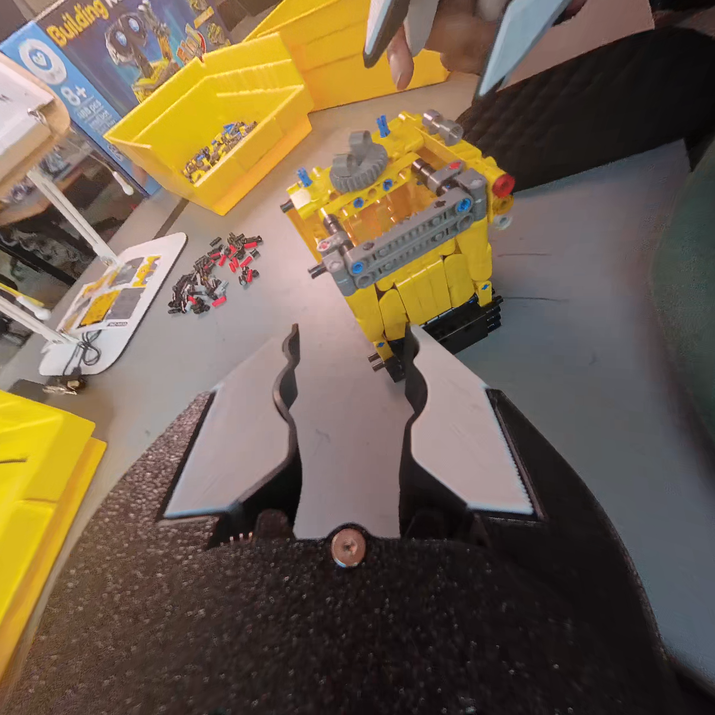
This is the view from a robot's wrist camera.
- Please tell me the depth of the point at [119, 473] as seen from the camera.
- Estimated at 252 millimeters.
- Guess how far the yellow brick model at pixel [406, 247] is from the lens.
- I'd estimate 122 millimeters.
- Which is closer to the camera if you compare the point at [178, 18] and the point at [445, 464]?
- The closer one is the point at [445, 464].
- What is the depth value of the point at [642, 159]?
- Around 207 millimeters.
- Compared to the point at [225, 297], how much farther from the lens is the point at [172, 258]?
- I'd say 89 millimeters.
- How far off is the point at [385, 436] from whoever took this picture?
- About 183 millimeters.
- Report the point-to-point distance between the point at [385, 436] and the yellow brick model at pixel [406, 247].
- It's about 111 millimeters.
